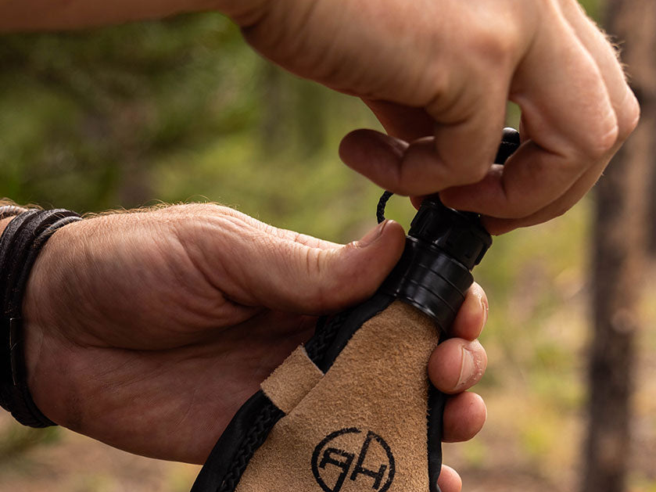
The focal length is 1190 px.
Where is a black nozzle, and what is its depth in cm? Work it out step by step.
Pixel: (442, 253)
Edges: (415, 307), (506, 128)
Size in the image = √((506 − 415)² + (307 − 128)²) = 201 px
True size ≈ 6.7 cm
Distance = focal length × true size ÷ size in the image = 1190 × 6.7 ÷ 201 = 39.7 cm
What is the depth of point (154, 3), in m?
0.318
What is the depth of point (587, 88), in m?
0.355
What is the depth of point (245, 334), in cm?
48.3
